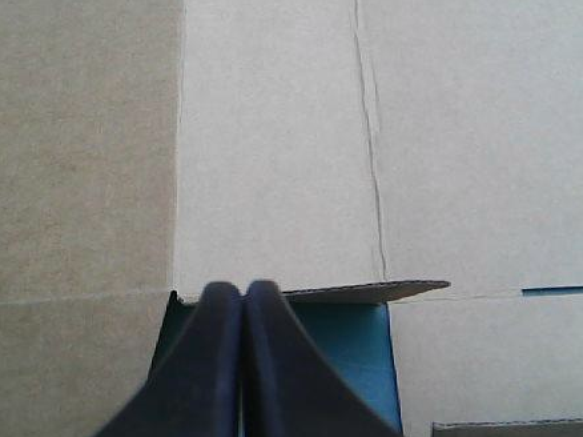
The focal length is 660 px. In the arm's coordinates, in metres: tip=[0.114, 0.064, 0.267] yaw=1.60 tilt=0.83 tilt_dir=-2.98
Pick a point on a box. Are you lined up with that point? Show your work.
Box: pixel (272, 67)
Spot straight below the gripper: (290, 418)
Offset right in the picture ~ -0.005 m
Offset up in the picture ~ 0.182 m
Picture right, in the arm's axes = (cos(yaw), sin(yaw)) = (cos(1.60), sin(1.60)) = (-0.029, 1.000)
Picture up, in the arm's axes = (-sin(yaw), cos(yaw)) = (-1.000, -0.029)
Move = offset right * picture right + offset up * picture up = -0.005 * (-0.029, 1.000) + 0.182 * (-1.000, -0.029) = (-0.182, -0.010) m
Goal = tip + move = (0.114, 0.064) + (-0.182, -0.010) = (-0.068, 0.054) m
Distance to move = sqrt((-0.182)**2 + (-0.010)**2) = 0.182 m
Lined up (within 0.02 m)? 0.182 >= 0.02, so no
